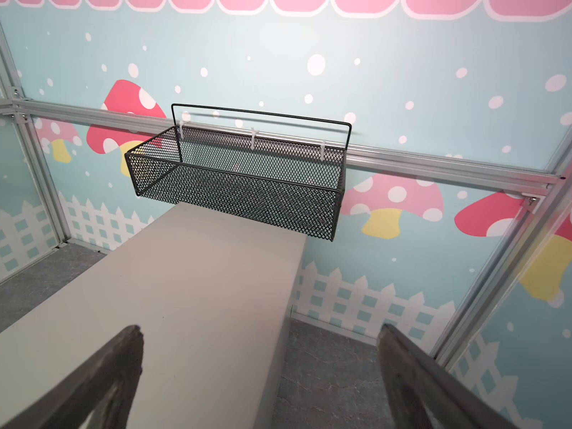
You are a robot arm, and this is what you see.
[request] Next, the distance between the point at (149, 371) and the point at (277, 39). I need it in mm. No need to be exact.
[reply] 489
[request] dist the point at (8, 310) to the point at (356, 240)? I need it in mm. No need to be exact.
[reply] 862
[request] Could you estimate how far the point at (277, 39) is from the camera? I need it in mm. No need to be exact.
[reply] 427
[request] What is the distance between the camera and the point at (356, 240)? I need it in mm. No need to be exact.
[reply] 559
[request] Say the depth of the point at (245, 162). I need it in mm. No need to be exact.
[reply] 524
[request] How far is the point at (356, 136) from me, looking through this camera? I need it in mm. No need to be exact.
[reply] 469
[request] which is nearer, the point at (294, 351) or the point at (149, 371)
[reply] point at (149, 371)
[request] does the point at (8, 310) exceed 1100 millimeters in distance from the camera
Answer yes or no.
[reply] No
